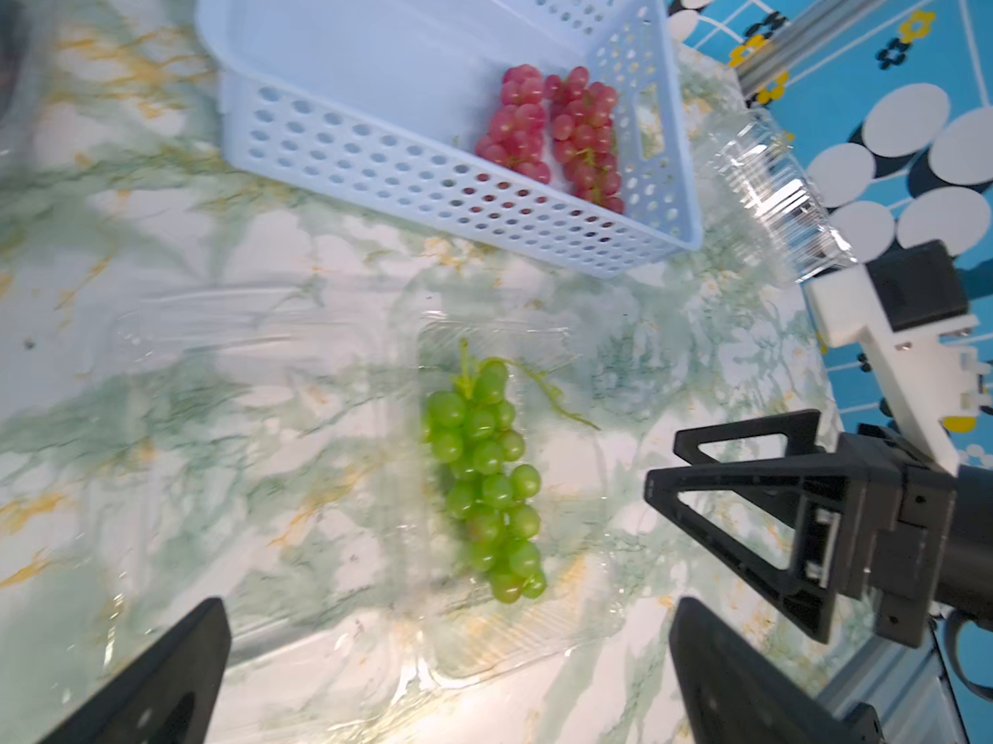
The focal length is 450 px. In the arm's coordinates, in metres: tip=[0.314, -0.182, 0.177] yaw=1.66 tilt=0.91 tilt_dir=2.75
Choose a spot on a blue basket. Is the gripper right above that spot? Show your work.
Blue basket: at (359, 72)
Spot straight below the gripper: (276, 562)
Gap right in the picture ≈ 0.024 m
Gap up in the picture ≈ 0.301 m
Picture right, in the arm's axes = (cos(yaw), sin(yaw)) = (cos(1.66), sin(1.66)) = (-0.089, 0.996)
Picture up, in the arm's axes = (-sin(yaw), cos(yaw)) = (-0.996, -0.089)
Move = gap right * picture right + gap up * picture up = 0.024 * (-0.089, 0.996) + 0.301 * (-0.996, -0.089) = (-0.302, -0.003) m
Target = tip + move = (0.314, -0.182) + (-0.302, -0.003) = (0.012, -0.185) m
Distance to move = sqrt((-0.302)^2 + (-0.003)^2) = 0.302 m
Lined up (within 0.02 m)? 0.302 >= 0.02, so no
